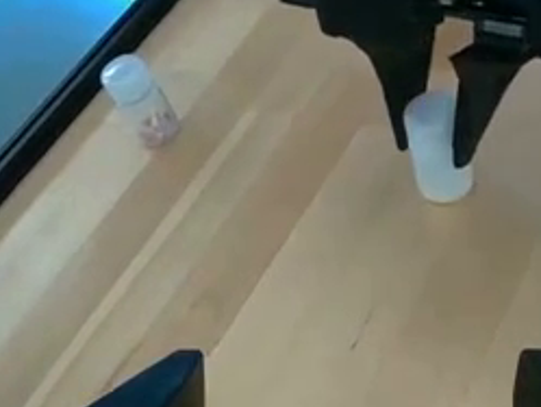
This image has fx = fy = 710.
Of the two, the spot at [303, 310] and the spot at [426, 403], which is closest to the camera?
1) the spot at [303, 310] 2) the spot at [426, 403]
2) the spot at [426, 403]
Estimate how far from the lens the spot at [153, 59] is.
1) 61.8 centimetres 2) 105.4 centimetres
1) 61.8 centimetres
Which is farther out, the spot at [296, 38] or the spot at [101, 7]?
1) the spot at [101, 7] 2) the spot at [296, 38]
1) the spot at [101, 7]
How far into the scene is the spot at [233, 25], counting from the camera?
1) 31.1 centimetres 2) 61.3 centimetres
2) 61.3 centimetres
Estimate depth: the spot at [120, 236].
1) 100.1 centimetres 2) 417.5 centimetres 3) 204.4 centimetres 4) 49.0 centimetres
4) 49.0 centimetres
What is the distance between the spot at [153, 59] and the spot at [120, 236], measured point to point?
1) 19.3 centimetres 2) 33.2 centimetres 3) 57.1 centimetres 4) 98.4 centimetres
1) 19.3 centimetres
